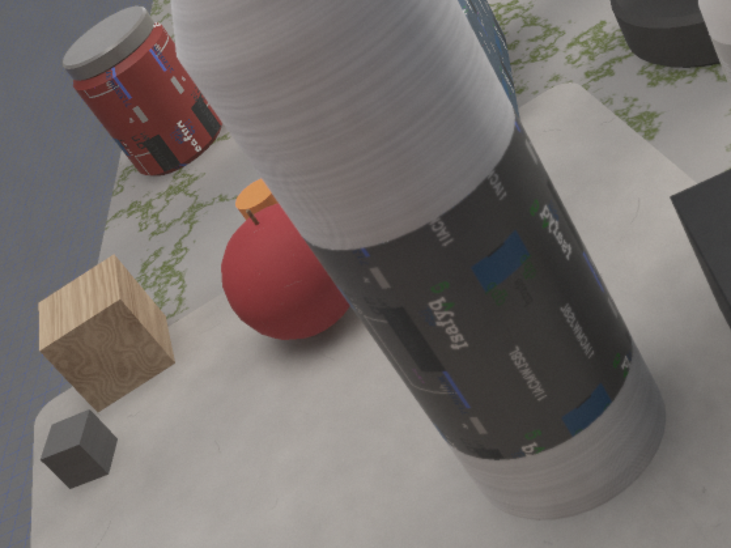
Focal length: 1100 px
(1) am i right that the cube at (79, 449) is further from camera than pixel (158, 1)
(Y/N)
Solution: N
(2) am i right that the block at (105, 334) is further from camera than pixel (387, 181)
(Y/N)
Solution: Y
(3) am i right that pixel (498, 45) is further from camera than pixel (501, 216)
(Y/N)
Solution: Y
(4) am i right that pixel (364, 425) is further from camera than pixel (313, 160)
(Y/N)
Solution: Y
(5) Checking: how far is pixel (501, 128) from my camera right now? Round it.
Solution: 37 cm
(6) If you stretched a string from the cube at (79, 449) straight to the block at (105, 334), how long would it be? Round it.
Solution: 7 cm
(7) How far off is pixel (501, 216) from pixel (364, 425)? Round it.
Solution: 21 cm
